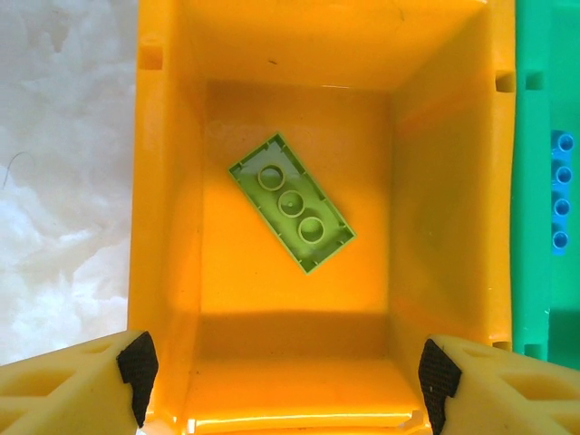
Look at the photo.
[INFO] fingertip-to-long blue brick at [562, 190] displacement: right 0.139 m, then up 0.007 m, then forward 0.098 m
